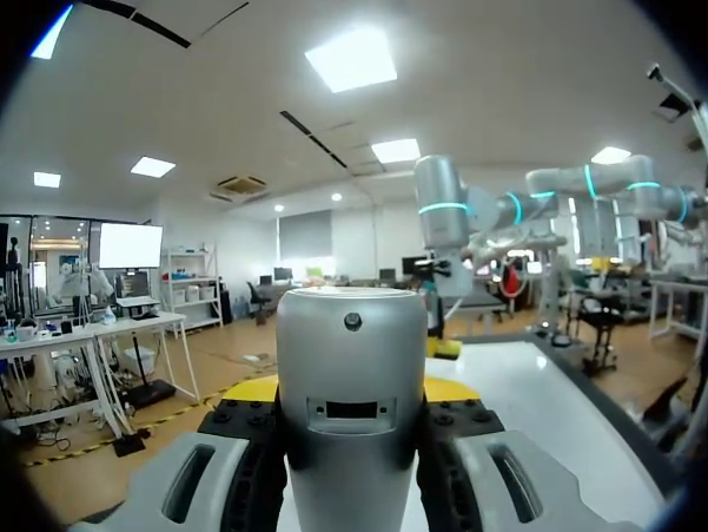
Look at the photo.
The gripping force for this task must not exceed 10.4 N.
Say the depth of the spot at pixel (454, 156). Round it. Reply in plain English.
Approximately 3.3 m.

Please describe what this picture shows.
The picture shows a wide-angle view of a bright laboratory or workshop, with a silver cylindrical device and gripper parts in the foreground, a robotic arm above a white-topped table to the right, and desks and shelving in the background.

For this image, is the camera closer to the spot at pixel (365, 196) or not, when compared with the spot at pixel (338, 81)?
nope

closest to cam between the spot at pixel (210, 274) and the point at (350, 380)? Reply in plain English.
The point at (350, 380), it seems.

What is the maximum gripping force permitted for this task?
10.4 N

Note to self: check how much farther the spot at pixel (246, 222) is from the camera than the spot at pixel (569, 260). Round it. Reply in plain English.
About 2.2 m further away.

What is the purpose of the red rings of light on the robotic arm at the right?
The rings of light on that robotic arm are cyan, not red, and their purpose cannot be determined from the photo.

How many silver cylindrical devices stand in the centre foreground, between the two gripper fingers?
There is one silver cylindrical device between the gripper fingers.

